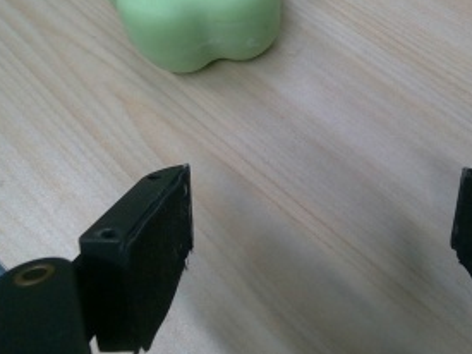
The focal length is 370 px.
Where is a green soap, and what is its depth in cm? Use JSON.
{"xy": [196, 2], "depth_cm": 11.2}
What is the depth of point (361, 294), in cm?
11.6
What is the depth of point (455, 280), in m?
0.116
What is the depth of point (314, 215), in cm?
12.5
